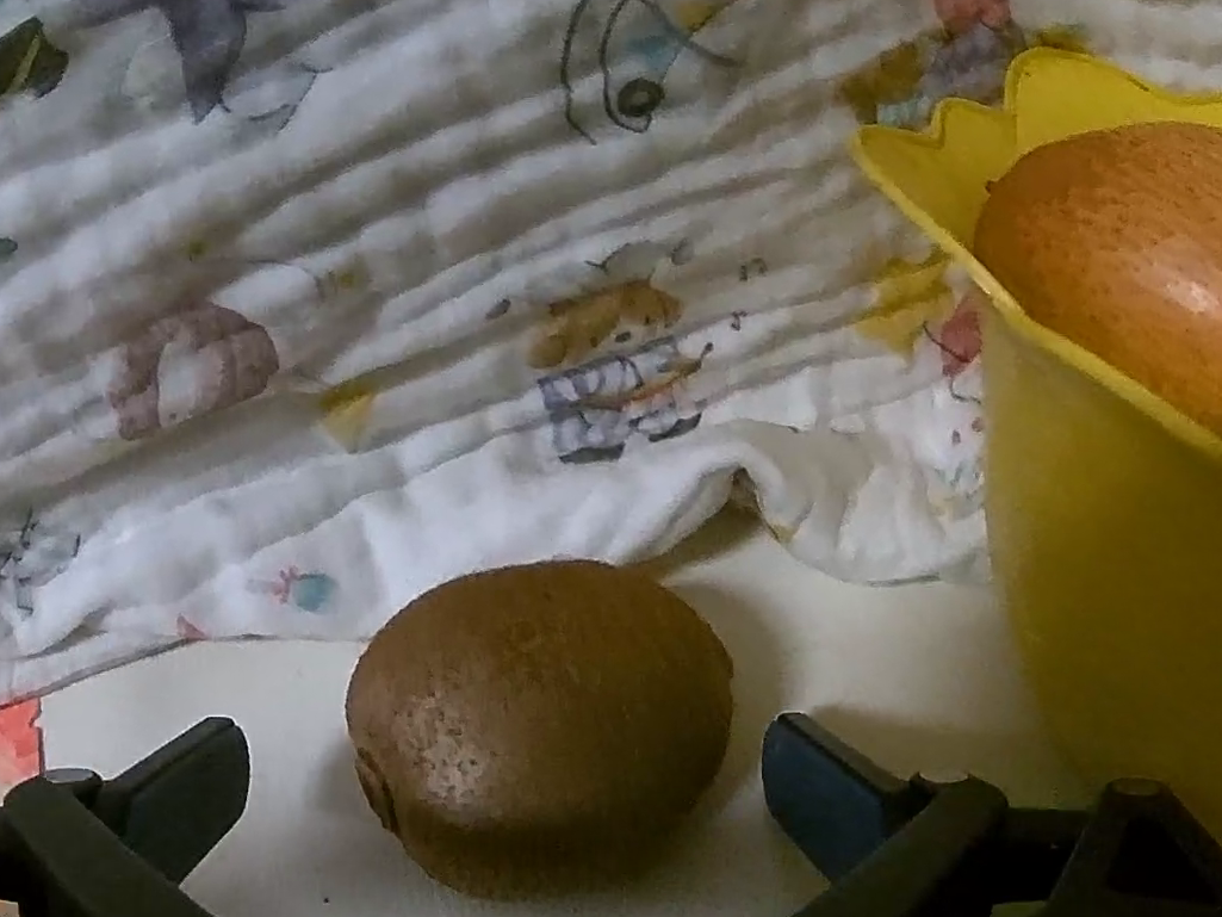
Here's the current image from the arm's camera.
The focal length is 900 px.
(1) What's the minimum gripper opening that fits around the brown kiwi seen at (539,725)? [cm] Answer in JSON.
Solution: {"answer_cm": 6.4}
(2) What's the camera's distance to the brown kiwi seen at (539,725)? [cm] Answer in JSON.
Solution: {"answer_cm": 13.1}
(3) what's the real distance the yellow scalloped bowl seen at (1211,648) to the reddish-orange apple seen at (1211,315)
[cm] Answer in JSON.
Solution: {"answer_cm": 4.3}
